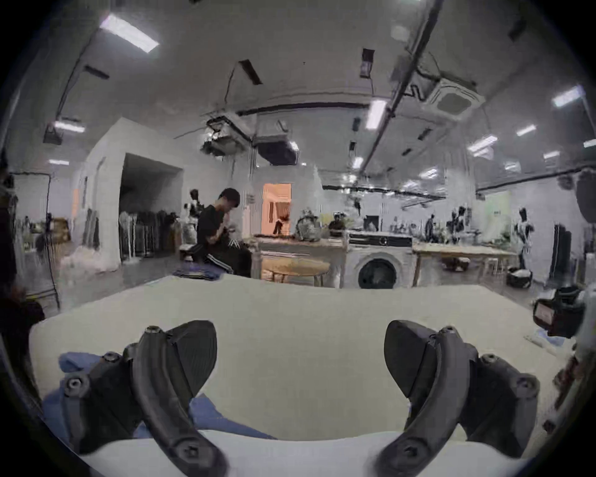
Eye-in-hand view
Q: Give me the depth of the point at (309,337). (in metres)
A: Roughly 0.489 m.
Q: Please determine how far apart the point at (309,337) and the point at (273,158) are. (in metres)
A: Roughly 6.199 m.
Q: distance camera the point at (267,187)
(in metres)
A: Roughly 6.742 m.
Q: How far into the scene is the point at (276,317), counting from the camera, in metres?
A: Roughly 0.602 m.
Q: I'd like the distance from the camera to the point at (273,158). (in metres)
A: Roughly 5.770 m.
